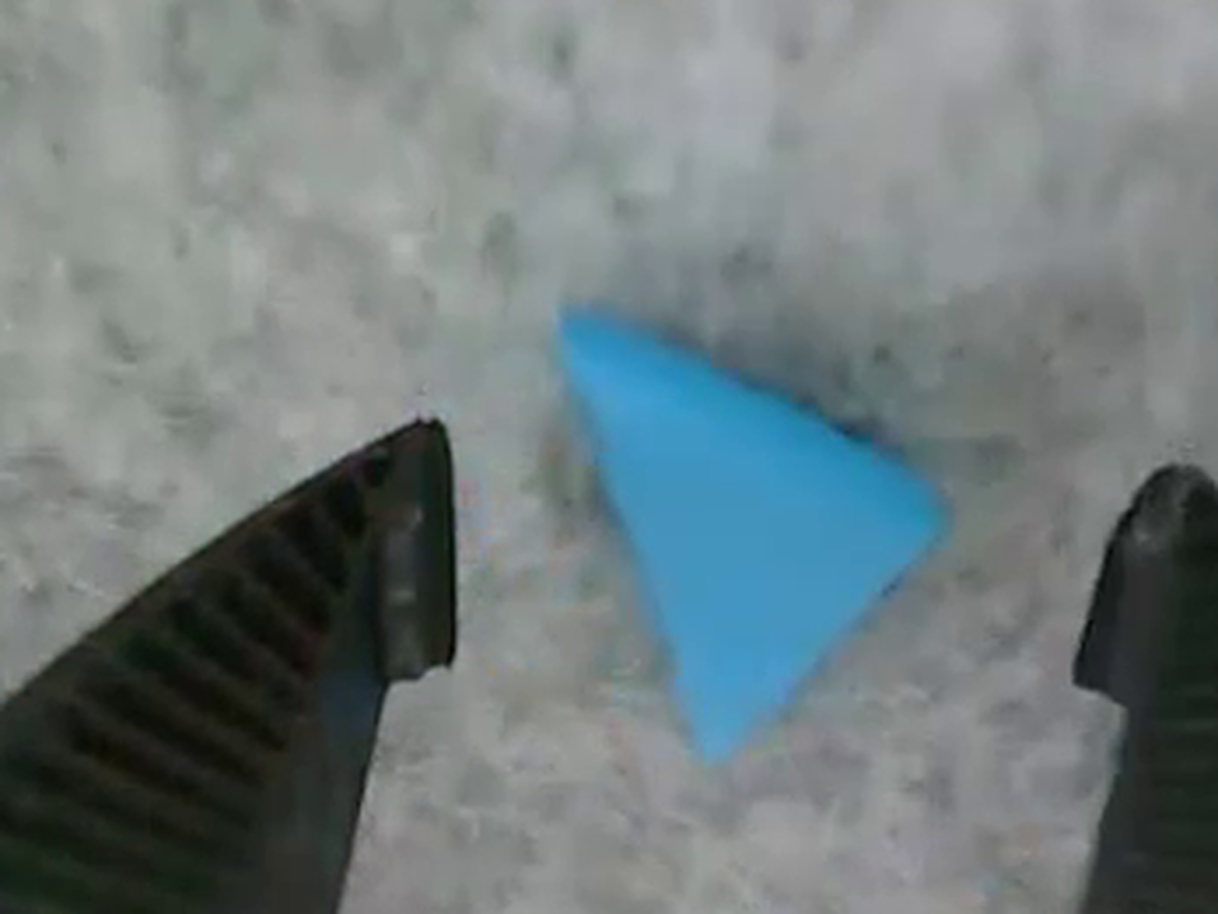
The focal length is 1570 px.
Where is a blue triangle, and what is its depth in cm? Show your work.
Pixel: (771, 527)
Edge pixels: (630, 541), (881, 453)
Apparent size = sqrt((881 - 630)**2 + (541 - 453)**2) = 266 px
Real size ~ 2.1 cm
Distance = focal length * real size / apparent size = 1570 * 2.1 / 266 = 12.4 cm
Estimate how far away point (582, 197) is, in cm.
12.2
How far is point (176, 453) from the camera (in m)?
0.14
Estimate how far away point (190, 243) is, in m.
0.13
